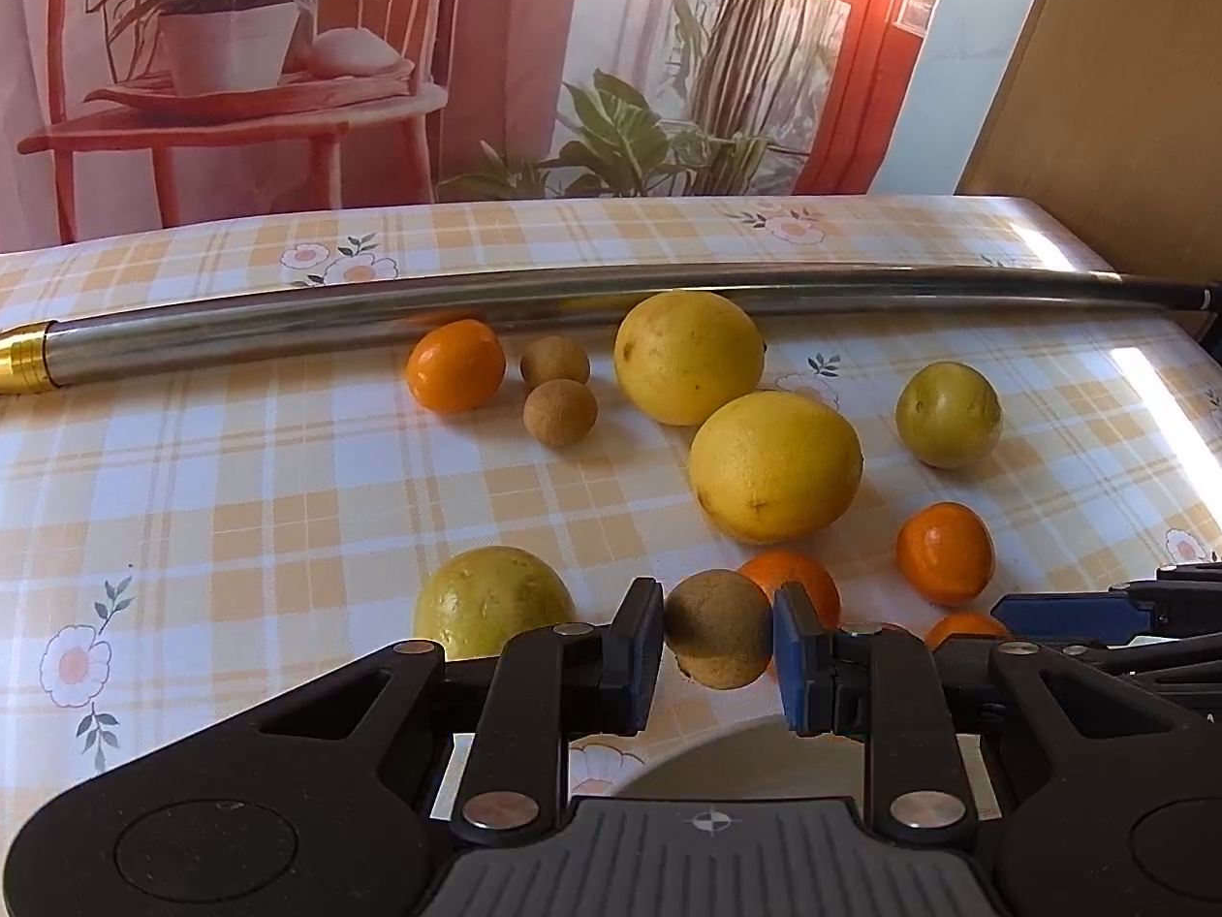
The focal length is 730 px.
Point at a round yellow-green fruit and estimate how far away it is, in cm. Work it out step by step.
Location: (772, 462)
Endpoints: (695, 496), (856, 435)
Apparent size = sqrt((856 - 695)**2 + (496 - 435)**2) = 172 px
Physical size ~ 6.0 cm
Distance from the camera = focal length * physical size / apparent size = 730 * 6.0 / 172 = 25.5 cm
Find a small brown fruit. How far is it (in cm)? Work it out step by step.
Location: (562, 410)
Endpoints: (523, 413), (597, 413)
Apparent size = 597 - 523 = 74 px
Physical size ~ 2.8 cm
Distance from the camera = focal length * physical size / apparent size = 730 * 2.8 / 74 = 27.6 cm
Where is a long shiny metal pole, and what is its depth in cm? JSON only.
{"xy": [326, 318], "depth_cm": 27.3}
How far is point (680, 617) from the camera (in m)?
0.140
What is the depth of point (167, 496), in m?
0.214
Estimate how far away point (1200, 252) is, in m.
0.600
